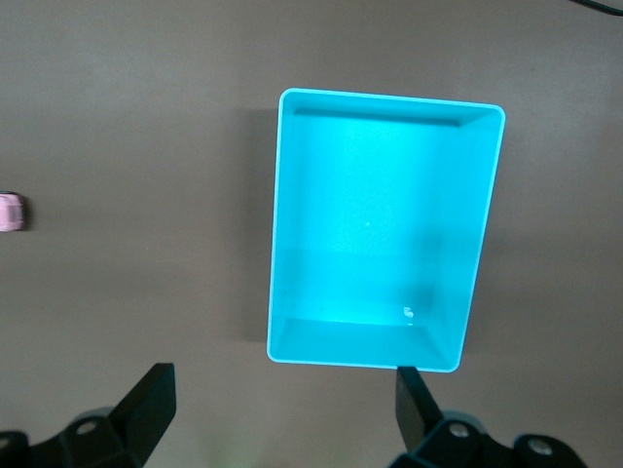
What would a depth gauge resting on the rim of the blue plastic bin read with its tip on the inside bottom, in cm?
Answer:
10.0
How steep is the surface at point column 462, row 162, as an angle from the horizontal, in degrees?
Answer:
84
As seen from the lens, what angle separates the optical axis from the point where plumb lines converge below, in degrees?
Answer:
13
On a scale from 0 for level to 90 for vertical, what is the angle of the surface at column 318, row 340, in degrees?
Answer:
88
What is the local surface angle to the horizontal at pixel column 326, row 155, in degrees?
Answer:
1
